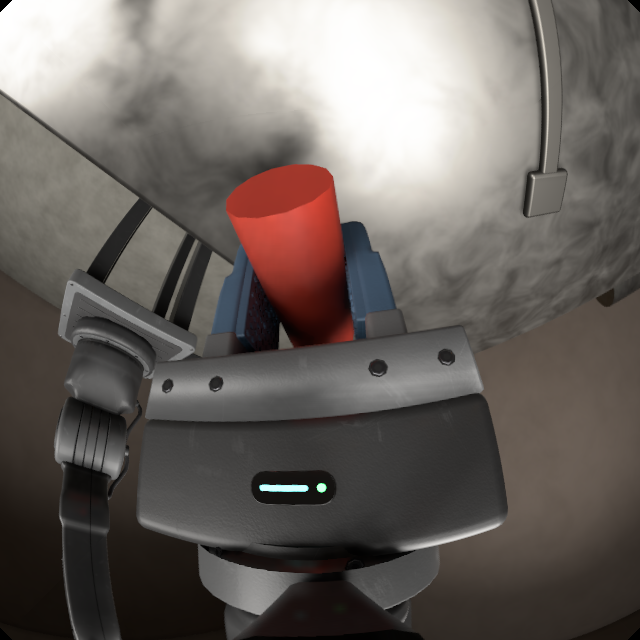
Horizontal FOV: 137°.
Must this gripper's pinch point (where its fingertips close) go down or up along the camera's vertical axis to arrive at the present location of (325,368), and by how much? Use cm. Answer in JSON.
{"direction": "down", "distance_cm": 4.1}

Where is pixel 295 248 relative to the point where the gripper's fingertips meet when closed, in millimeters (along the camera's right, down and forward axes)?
(-1, 8, -50)

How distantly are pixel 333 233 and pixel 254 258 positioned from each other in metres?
0.027

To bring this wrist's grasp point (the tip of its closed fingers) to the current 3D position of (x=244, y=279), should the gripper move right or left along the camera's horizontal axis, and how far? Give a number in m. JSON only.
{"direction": "left", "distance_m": 0.023}

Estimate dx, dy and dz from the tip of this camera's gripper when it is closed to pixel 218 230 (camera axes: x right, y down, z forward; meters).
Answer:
(-0.079, -0.046, 0.078)

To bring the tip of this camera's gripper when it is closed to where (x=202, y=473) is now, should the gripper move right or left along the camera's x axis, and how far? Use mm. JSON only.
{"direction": "left", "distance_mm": 22}

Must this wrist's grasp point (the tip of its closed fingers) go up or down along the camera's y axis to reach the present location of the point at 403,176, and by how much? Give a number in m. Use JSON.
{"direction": "up", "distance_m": 0.078}

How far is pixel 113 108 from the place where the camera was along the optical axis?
0.336 feet

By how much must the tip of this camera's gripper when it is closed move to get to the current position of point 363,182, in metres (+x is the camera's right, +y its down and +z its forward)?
(0.038, -0.072, 0.050)

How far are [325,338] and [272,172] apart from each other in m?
0.074

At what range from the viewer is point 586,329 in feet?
4.256

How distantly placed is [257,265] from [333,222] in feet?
0.096

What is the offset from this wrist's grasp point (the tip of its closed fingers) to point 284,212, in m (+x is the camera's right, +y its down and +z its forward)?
(-0.003, 0.000, -0.061)

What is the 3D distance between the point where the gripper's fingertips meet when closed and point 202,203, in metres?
0.120

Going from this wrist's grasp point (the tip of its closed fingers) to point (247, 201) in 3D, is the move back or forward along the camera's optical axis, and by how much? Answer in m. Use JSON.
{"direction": "back", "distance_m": 0.052}

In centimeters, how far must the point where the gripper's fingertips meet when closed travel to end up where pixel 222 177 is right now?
10.6

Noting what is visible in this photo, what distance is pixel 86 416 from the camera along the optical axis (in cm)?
20.7

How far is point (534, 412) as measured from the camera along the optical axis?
1367 mm

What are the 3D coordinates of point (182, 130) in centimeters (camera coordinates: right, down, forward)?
(-9.3, -12.8, 13.2)

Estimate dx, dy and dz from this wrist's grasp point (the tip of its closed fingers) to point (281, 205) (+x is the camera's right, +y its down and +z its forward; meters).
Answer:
(-0.005, -0.003, -0.058)
